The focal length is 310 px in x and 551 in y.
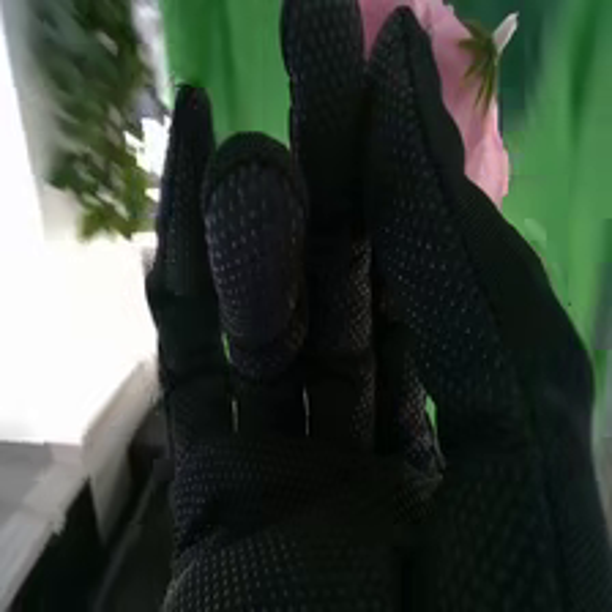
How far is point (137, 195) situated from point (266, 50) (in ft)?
5.762

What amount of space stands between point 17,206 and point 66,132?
0.355m

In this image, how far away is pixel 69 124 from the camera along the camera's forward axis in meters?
1.874

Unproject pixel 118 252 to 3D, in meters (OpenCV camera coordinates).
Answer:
(-1.480, -0.225, 2.387)

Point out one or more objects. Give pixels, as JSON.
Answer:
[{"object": "pink flower", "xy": [484, 151]}]

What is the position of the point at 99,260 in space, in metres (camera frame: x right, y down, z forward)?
(-1.540, -0.178, 2.255)

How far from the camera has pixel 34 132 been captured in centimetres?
174.7

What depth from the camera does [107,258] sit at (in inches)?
90.88

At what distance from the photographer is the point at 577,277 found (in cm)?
95.2

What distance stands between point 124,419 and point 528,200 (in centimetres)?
290.4

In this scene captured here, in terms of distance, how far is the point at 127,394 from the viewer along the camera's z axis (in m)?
2.624

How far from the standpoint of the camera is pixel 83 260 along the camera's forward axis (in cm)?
214.4

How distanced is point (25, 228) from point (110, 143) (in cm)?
55.5

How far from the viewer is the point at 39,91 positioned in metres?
1.730

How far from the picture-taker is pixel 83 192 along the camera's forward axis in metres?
2.018
